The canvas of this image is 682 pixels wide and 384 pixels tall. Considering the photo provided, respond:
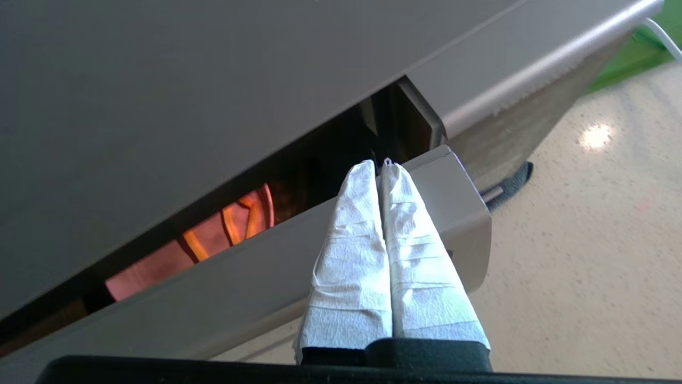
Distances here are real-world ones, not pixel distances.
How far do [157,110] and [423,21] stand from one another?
0.117 metres

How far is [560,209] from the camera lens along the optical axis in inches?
14.72

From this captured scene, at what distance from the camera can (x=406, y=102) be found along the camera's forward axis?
0.131 meters

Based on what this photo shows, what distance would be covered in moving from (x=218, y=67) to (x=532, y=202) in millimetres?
361

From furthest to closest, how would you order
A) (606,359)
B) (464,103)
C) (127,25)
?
(606,359), (127,25), (464,103)

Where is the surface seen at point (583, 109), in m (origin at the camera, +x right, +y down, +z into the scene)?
(0.285, -0.098, 0.400)

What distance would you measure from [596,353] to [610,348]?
15mm

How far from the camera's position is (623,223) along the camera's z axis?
1.185ft

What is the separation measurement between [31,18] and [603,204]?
495 millimetres

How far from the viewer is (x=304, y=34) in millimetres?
142

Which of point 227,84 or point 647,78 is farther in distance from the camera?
point 647,78

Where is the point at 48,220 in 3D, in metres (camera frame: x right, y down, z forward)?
(-0.126, 0.012, 0.146)

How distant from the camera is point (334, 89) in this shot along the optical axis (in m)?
0.134

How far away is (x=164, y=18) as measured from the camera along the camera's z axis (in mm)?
159

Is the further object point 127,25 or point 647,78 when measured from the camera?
point 647,78

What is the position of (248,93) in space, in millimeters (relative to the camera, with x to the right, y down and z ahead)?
(-39, -41, 141)

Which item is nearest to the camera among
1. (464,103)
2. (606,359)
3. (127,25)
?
(464,103)

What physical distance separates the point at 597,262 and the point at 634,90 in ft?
0.684

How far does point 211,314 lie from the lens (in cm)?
11.7

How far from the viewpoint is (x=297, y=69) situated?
0.456 ft

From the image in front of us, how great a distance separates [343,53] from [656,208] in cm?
40.7

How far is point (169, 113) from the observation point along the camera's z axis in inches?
5.76

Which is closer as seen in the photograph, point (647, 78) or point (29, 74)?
point (29, 74)
